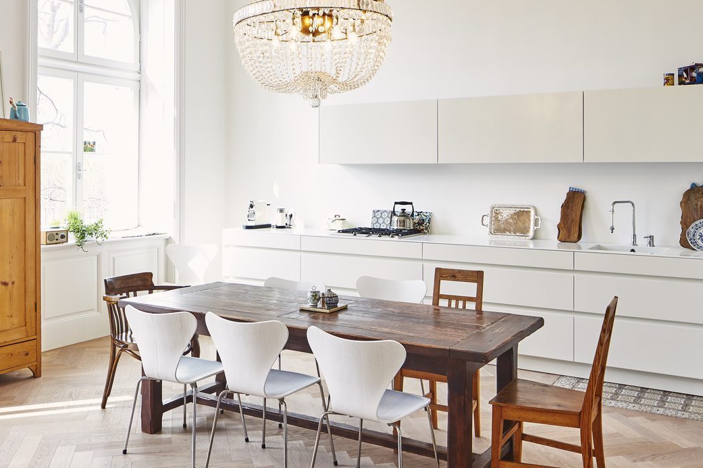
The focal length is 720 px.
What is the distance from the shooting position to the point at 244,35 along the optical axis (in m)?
3.54

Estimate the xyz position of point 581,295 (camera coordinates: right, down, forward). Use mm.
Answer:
(1508, 398, 4825)

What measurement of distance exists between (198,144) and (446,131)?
7.88ft

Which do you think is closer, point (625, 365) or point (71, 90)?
point (625, 365)

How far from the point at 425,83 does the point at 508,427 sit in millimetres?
3248

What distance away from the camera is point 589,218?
5.28 meters

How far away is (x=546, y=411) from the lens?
9.73ft

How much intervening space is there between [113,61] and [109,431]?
3.57 metres

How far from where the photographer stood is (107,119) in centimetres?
618

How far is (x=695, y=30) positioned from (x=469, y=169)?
183 cm

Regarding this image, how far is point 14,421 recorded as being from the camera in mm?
3959

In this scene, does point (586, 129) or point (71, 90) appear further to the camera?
point (71, 90)

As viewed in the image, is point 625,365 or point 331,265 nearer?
point 625,365

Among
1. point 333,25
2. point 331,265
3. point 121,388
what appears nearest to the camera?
point 333,25

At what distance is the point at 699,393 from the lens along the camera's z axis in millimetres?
4603

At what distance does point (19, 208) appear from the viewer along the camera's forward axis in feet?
15.0

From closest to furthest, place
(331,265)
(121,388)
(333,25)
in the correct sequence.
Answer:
(333,25) < (121,388) < (331,265)

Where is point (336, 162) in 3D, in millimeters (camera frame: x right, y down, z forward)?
(-127, -605, 5957)

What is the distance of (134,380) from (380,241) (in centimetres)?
206

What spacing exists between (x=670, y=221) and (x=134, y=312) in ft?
11.9

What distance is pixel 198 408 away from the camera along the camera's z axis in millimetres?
4224

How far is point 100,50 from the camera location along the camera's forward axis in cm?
607

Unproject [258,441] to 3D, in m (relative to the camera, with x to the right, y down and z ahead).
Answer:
(-0.48, 1.07, 3.76)
